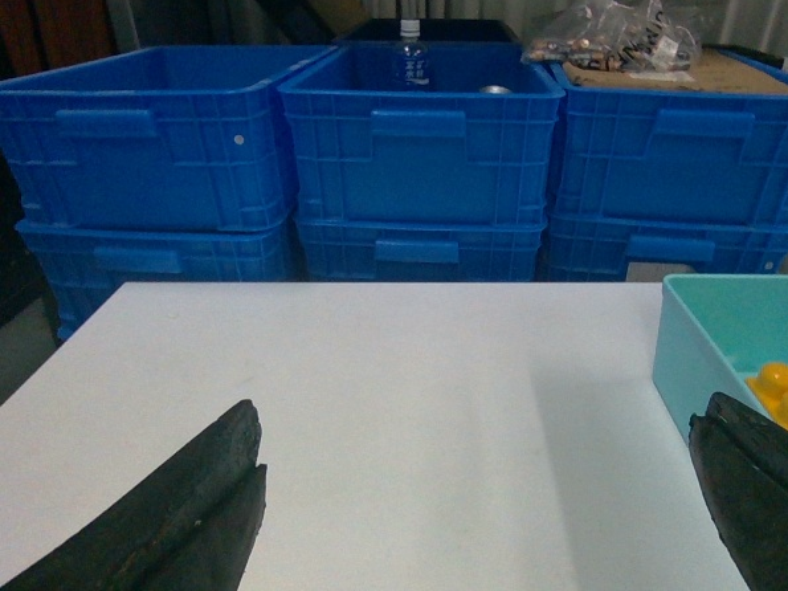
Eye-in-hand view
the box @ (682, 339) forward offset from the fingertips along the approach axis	25.9 centimeters
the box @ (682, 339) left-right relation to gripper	right
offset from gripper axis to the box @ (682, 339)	right: 18.3 centimeters, down: 17.6 centimeters
